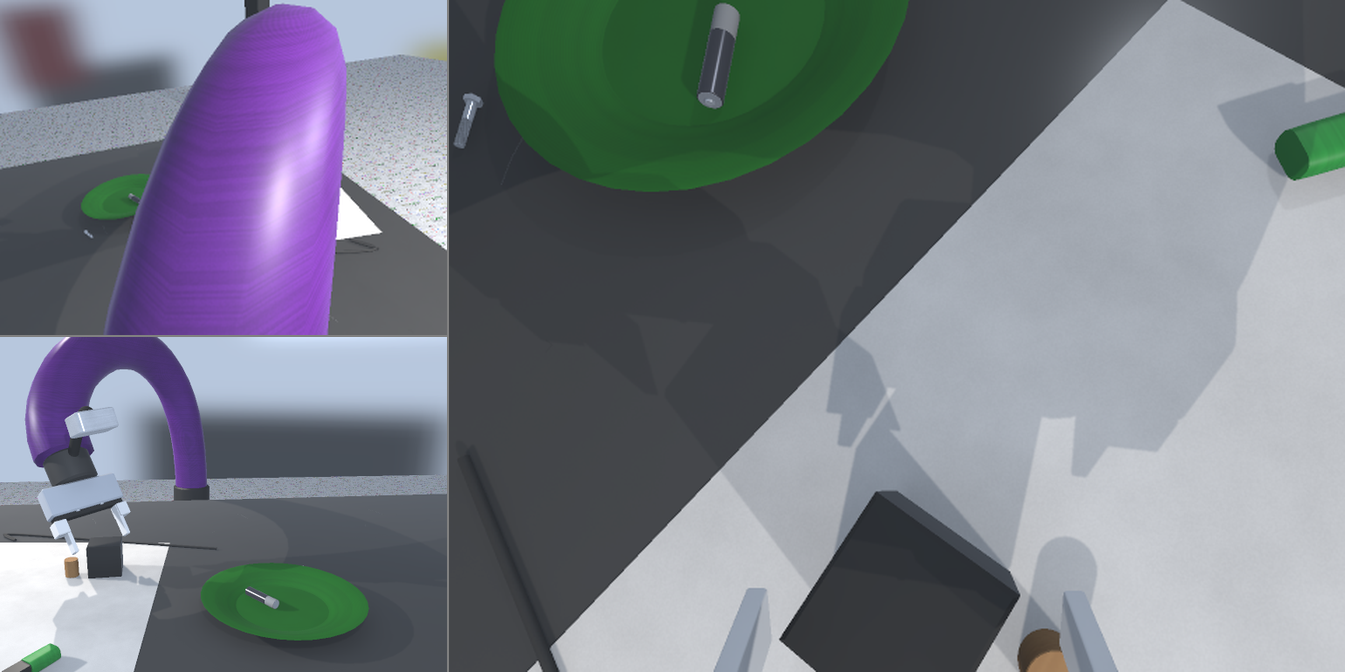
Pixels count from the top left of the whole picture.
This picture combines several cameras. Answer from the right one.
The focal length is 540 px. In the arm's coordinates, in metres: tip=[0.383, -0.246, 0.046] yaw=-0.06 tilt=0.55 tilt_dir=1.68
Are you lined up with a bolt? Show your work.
Bolt: at (467, 118)
Going straight down, the gripper lands at: (928, 584)
Error right in the image ≈ -0.203 m
Error up in the image ≈ 0.188 m
Image right, in the arm's axes = (cos(yaw), sin(yaw)) = (cos(-0.06), sin(-0.06)) = (0.998, -0.060)
Image up, in the arm's axes = (-sin(yaw), cos(yaw)) = (0.060, 0.998)
Move = error right · image right + error up · image up = -0.203 · (0.998, -0.060) + 0.188 · (0.060, 0.998) = (-0.191, 0.200) m
Goal = tip + move = (0.383, -0.246) + (-0.191, 0.200) = (0.192, -0.046) m
Distance to move = √((-0.191)² + 0.200²) = 0.277 m
Lined up (within 0.02 m)? 0.277 ≥ 0.02, so no
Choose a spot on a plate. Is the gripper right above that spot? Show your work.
Plate: at (644, 76)
Going straight down, the gripper lands at: (928, 584)
Error right in the image ≈ -0.119 m
Error up in the image ≈ 0.201 m
Image right, in the arm's axes = (cos(yaw), sin(yaw)) = (cos(-0.06), sin(-0.06)) = (0.998, -0.060)
Image up, in the arm's axes = (-sin(yaw), cos(yaw)) = (0.060, 0.998)
Move = error right · image right + error up · image up = -0.119 · (0.998, -0.060) + 0.201 · (0.060, 0.998) = (-0.107, 0.208) m
Goal = tip + move = (0.383, -0.246) + (-0.107, 0.208) = (0.276, -0.038) m
Distance to move = √((-0.107)² + 0.208²) = 0.234 m
Lined up (within 0.02 m)? 0.234 ≥ 0.02, so no
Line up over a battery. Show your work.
Battery: at (718, 56)
Going straight down, the gripper lands at: (928, 584)
Error right in the image ≈ -0.081 m
Error up in the image ≈ 0.197 m
Image right, in the arm's axes = (cos(yaw), sin(yaw)) = (cos(-0.06), sin(-0.06)) = (0.998, -0.060)
Image up, in the arm's axes = (-sin(yaw), cos(yaw)) = (0.060, 0.998)
Move = error right · image right + error up · image up = -0.081 · (0.998, -0.060) + 0.197 · (0.060, 0.998) = (-0.069, 0.201) m
Goal = tip + move = (0.383, -0.246) + (-0.069, 0.201) = (0.314, -0.045) m
Distance to move = √((-0.069)² + 0.201²) = 0.213 m
Lined up already (within 0.02 m)? 0.213 ≥ 0.02, so no
